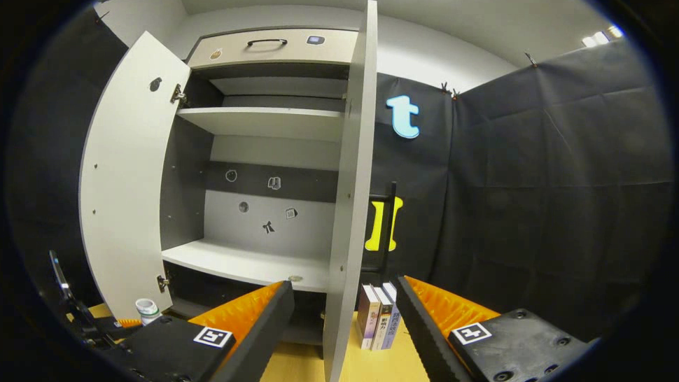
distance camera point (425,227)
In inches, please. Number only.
46.0
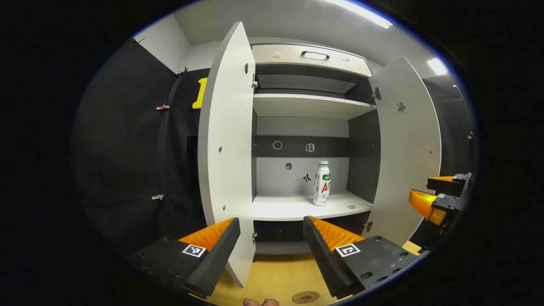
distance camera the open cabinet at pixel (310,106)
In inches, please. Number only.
19.7
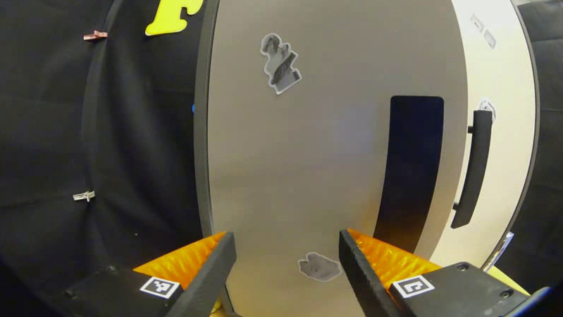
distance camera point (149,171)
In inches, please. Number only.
30.9
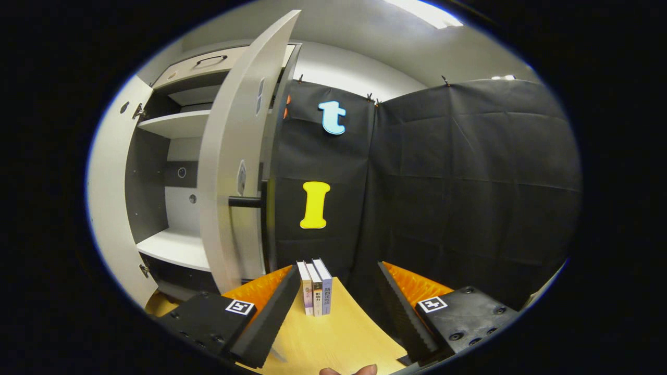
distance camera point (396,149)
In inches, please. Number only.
38.3
